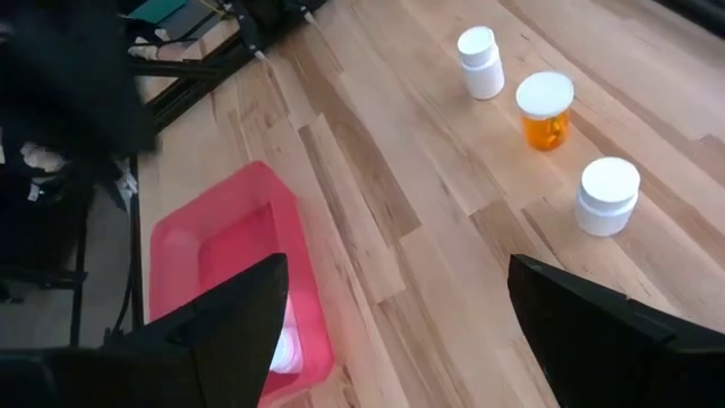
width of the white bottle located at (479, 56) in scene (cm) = 4
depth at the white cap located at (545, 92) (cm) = 31
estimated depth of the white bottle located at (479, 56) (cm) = 36
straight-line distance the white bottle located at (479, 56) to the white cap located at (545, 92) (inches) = 3
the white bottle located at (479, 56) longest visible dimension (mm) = 76
